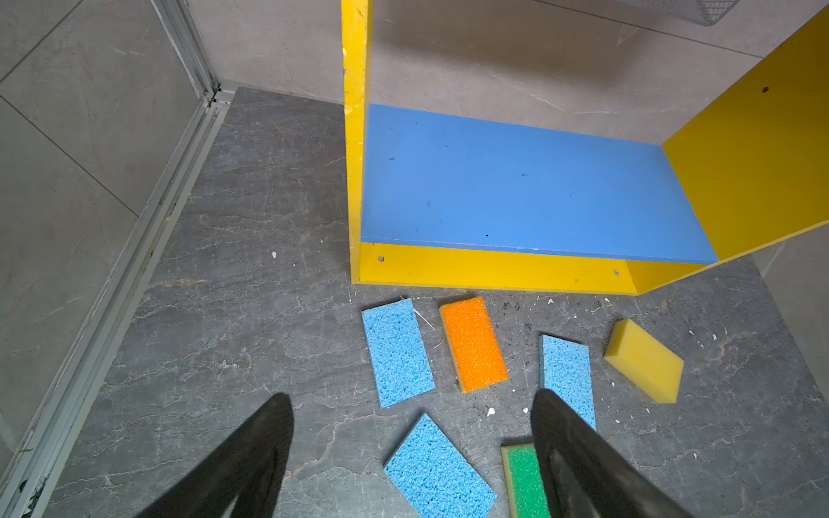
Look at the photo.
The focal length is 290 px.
### are your jaws left of the scourer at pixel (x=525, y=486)? Reply YES or NO.
YES

### If someone slid the light blue sponge at pixel (x=565, y=357) over to the scourer, would it travel up or down in the frame?
down

### What horizontal direction in the frame should the orange sponge at pixel (x=470, y=335) be shifted so that it lines up with the gripper?
left

